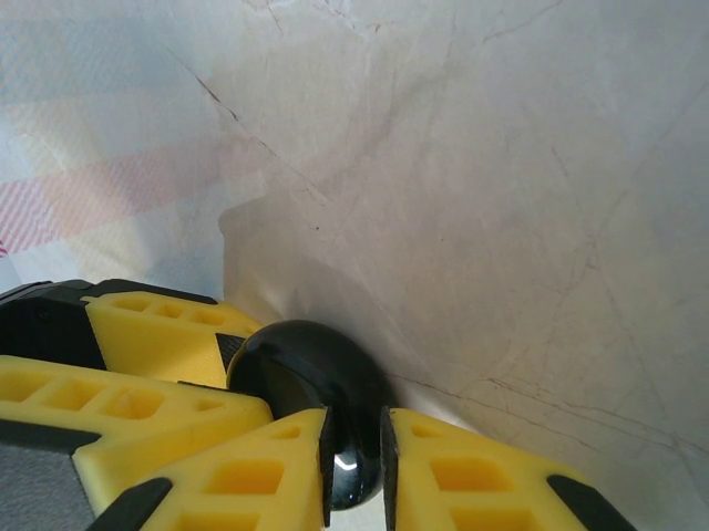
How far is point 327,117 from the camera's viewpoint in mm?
85

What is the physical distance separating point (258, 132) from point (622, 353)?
0.084m

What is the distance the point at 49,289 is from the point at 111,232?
0.085m

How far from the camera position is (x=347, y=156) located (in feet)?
0.280

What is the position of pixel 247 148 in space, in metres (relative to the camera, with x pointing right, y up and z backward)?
(-0.025, 0.029, -0.106)

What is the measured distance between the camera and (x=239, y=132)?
0.347ft

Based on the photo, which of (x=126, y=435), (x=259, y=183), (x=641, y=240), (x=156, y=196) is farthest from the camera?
(x=156, y=196)

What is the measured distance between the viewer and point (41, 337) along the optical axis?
122 mm

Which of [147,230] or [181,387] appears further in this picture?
[147,230]

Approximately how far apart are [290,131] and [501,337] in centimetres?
6.0

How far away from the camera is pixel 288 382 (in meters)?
0.103

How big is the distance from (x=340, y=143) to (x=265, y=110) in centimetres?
2.3

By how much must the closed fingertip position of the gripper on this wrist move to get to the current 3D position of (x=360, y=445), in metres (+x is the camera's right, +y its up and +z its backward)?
(0.001, -0.005, -0.005)

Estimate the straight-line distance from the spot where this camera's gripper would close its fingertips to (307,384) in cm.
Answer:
1.5

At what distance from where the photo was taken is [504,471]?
0.209 ft

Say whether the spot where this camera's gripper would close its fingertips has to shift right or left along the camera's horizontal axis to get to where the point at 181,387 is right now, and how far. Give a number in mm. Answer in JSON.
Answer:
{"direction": "left", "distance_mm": 39}

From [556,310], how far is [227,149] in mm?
87

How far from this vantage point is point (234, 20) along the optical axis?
0.092m

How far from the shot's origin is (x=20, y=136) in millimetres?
251

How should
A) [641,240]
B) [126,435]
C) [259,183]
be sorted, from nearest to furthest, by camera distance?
[641,240]
[126,435]
[259,183]

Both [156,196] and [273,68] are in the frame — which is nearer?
[273,68]

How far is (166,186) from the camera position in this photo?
0.146 metres

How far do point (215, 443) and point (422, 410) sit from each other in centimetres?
4.6

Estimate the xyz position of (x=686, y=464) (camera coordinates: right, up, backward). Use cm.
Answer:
(5.0, -2.9, -6.4)

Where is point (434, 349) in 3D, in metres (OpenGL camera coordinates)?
(0.018, -0.017, -0.090)

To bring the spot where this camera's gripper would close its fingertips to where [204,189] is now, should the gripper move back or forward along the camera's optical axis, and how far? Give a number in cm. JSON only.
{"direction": "forward", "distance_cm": 3.7}

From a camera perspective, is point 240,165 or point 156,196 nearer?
point 240,165
